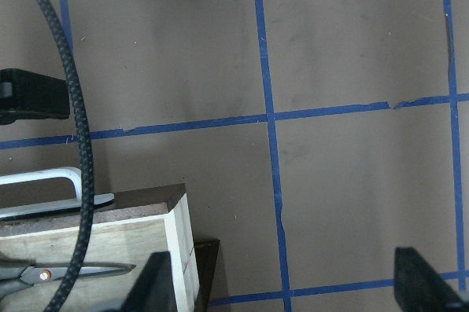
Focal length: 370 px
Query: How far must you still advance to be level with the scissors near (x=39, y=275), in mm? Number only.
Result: 181
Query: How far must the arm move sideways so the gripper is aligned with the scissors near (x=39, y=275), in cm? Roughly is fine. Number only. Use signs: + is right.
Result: -22
